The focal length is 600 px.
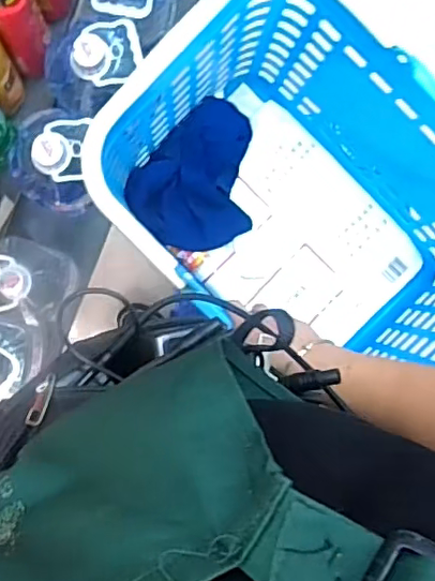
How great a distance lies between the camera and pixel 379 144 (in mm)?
771

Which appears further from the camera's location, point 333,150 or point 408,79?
point 333,150

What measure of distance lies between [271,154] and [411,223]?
192 millimetres

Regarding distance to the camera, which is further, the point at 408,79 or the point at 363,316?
the point at 363,316

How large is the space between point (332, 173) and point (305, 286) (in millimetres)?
147

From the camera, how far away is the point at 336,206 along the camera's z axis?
0.811 metres

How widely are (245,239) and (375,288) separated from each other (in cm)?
17.5

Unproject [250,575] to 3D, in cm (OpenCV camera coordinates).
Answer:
(1.0, 9.0, 18.3)

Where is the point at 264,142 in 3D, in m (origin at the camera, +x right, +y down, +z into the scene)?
(0.053, -0.182, 0.796)

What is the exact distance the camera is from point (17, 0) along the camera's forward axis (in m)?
0.832

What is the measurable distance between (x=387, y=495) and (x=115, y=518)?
10.1 cm

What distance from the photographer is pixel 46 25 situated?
101.7cm

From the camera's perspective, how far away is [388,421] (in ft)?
1.375

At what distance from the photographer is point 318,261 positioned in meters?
0.806

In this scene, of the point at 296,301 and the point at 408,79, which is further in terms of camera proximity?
the point at 296,301

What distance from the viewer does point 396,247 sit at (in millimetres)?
804

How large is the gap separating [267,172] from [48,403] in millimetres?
515

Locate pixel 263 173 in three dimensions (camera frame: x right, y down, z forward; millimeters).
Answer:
(52, -145, 800)

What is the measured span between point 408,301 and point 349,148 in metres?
0.205

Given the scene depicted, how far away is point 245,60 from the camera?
73.6 centimetres

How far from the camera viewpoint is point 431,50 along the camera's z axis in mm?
1355
